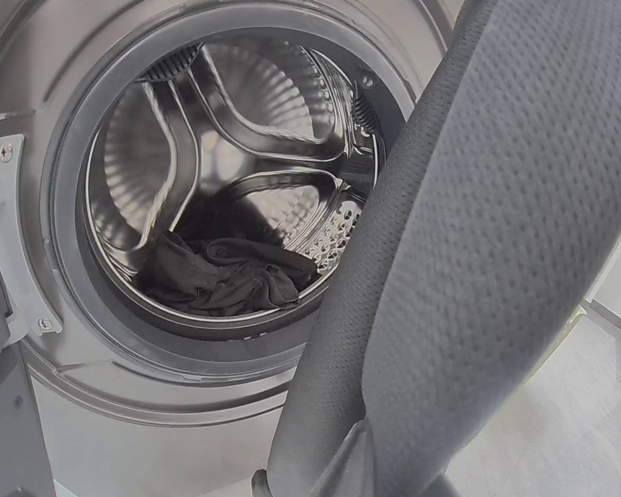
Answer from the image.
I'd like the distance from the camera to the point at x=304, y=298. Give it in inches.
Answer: About 13.7 inches.
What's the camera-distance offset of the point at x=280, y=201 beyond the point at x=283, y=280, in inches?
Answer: The gap is 5.8 inches.
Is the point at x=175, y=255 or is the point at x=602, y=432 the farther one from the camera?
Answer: The more distant is the point at x=602, y=432.
